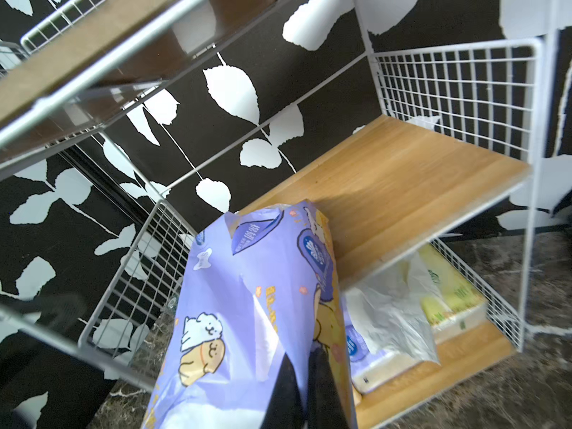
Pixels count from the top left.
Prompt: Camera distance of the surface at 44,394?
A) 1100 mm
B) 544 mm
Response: B

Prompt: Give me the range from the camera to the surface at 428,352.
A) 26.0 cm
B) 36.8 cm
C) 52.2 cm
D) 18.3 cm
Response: A

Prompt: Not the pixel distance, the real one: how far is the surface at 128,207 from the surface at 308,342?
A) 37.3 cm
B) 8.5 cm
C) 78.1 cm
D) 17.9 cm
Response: C

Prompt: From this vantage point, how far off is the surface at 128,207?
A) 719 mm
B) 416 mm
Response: A

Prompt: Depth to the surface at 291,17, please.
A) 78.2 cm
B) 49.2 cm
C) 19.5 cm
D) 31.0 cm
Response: D

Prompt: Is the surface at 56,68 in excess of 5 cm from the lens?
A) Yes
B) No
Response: A

